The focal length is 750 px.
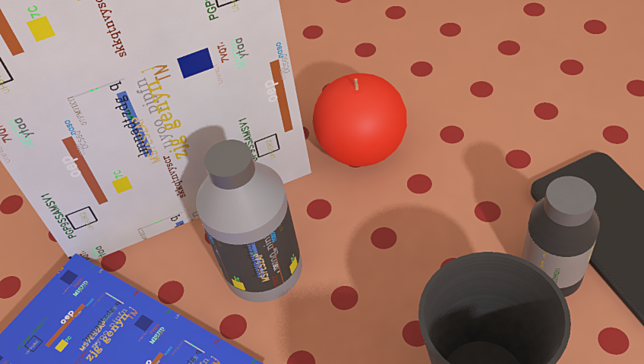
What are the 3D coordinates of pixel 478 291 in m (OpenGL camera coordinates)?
(0.099, -0.069, -0.473)

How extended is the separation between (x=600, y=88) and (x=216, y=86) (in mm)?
338

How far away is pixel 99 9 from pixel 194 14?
2.27 inches

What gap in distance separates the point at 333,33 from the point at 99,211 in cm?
29.5

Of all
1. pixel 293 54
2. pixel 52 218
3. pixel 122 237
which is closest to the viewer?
pixel 52 218

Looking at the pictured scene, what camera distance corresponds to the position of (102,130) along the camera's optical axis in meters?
0.500

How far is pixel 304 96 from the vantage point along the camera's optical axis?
0.677m

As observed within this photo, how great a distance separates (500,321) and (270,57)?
0.766 feet

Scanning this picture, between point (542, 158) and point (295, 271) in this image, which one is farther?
point (542, 158)

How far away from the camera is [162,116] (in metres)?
0.512

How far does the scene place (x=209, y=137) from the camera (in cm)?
54.4

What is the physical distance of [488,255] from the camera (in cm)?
44.9

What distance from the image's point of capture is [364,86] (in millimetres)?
579

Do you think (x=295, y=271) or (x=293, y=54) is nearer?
(x=295, y=271)

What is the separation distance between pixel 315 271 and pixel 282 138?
104 millimetres

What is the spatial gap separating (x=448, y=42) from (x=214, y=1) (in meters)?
0.302

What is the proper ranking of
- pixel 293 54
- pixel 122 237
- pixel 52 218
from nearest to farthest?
pixel 52 218, pixel 122 237, pixel 293 54

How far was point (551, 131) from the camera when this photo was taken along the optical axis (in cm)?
62.2

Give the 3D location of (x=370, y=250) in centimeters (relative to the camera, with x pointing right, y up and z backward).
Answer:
(3.7, -5.2, -57.0)

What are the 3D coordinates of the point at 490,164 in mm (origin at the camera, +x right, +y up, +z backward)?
(136, 14, -608)

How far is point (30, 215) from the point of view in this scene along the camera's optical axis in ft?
2.053

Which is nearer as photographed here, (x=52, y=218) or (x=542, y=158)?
(x=52, y=218)

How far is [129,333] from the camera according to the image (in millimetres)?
529
